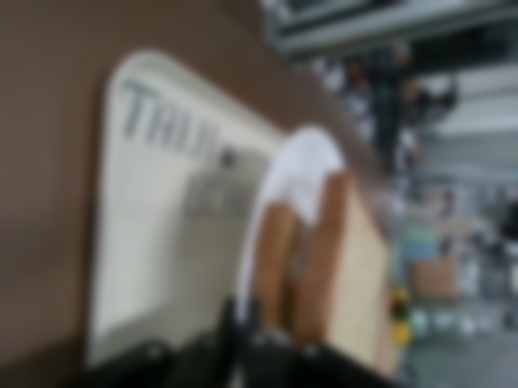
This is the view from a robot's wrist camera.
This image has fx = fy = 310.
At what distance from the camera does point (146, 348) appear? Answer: 10.9 centimetres
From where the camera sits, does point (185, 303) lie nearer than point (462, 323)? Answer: yes
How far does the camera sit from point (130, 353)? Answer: 10.8 centimetres
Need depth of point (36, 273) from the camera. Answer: 12.1 centimetres
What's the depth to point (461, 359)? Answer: 215.0 centimetres
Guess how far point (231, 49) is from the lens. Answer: 25.2 centimetres
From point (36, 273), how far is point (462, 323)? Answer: 285.6 centimetres
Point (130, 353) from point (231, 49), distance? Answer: 22.7 centimetres
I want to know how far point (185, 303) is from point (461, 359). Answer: 264.4 centimetres
